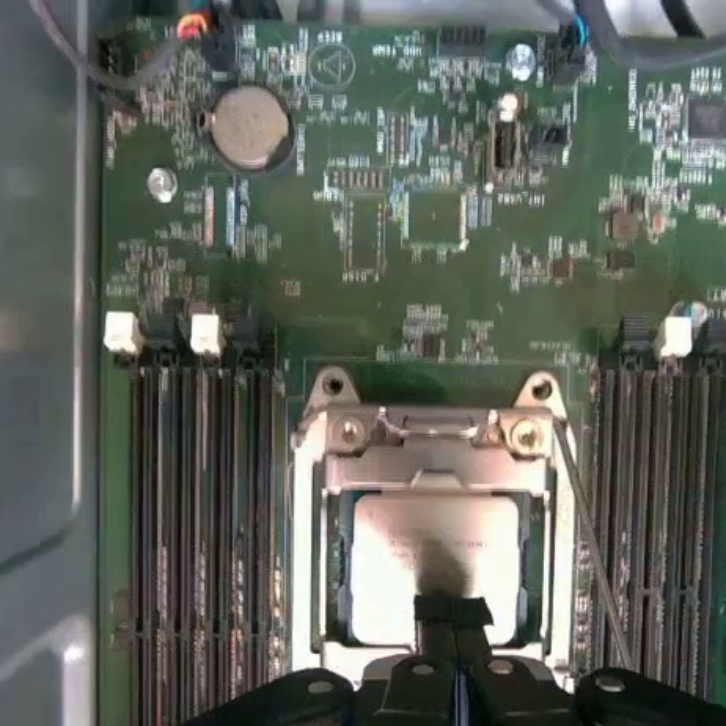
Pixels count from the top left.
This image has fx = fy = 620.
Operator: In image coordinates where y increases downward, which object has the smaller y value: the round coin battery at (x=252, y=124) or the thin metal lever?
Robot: The round coin battery
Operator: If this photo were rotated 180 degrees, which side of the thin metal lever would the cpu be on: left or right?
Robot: Right
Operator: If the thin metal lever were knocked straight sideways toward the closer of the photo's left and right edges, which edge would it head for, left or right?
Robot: Right
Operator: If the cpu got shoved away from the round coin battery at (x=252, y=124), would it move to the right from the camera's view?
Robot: Yes
